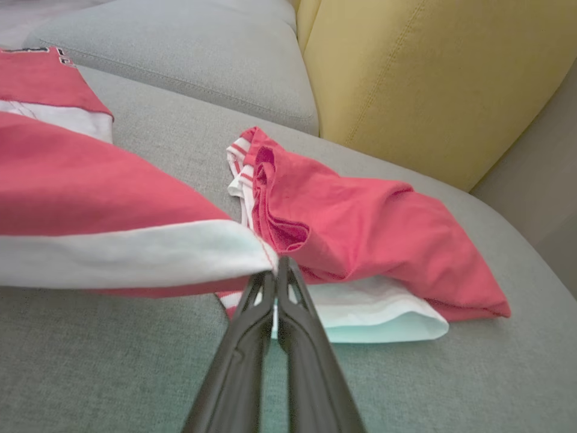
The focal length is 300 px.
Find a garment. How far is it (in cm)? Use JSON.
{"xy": [360, 229], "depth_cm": 19.1}
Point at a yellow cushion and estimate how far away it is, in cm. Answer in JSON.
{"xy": [437, 72], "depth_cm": 43.8}
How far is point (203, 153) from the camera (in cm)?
25.5
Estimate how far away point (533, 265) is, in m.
0.340
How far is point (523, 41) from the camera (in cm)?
40.4
